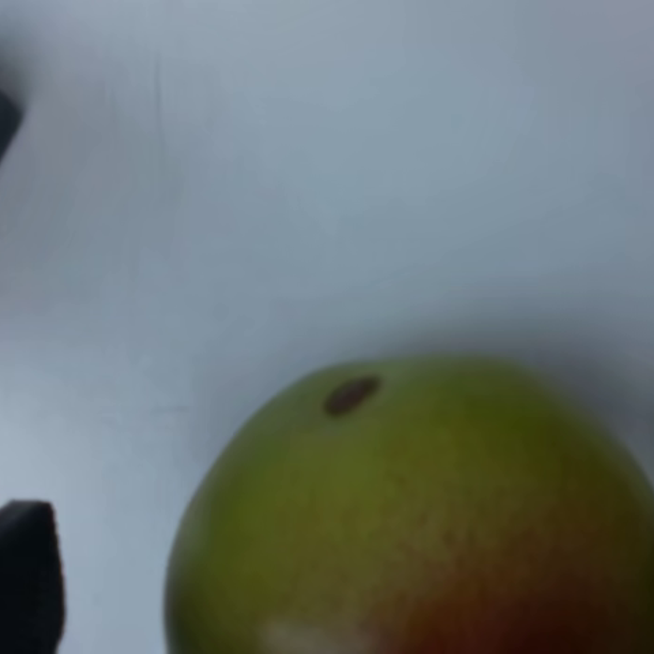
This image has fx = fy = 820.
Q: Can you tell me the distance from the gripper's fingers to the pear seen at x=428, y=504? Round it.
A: I'd put it at 1 inch.
